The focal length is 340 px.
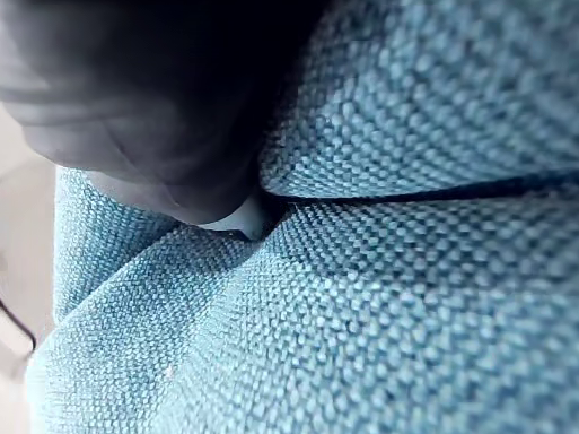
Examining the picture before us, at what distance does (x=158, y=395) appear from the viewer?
2.89 inches

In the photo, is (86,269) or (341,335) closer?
(341,335)

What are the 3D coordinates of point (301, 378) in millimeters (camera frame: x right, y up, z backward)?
(2, -26, -55)

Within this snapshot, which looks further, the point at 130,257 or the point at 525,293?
the point at 130,257

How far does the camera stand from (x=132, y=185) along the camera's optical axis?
6.4cm

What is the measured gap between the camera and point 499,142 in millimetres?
47

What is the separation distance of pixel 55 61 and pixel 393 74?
0.144 ft

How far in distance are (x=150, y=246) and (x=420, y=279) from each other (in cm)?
6.8

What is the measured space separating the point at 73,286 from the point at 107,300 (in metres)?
0.019

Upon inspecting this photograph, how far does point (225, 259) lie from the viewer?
0.086 metres

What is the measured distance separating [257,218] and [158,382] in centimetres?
4.3

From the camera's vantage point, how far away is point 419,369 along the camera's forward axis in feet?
0.163

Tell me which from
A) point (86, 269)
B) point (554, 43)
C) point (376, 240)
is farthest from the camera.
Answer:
point (86, 269)

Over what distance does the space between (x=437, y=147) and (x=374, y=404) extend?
0.037 m

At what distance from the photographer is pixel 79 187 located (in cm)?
7.9

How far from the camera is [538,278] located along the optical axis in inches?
1.85

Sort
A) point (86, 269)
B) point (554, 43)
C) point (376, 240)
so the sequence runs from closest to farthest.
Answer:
point (554, 43) < point (376, 240) < point (86, 269)

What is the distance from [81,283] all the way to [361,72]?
0.091 m

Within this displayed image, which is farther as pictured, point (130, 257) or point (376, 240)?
point (130, 257)

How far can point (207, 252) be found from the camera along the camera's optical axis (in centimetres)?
8.8

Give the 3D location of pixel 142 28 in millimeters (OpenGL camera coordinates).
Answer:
(-19, 25, -43)

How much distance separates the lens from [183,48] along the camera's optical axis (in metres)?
0.047

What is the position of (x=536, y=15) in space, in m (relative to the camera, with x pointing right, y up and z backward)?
(0.025, 0.021, -0.038)
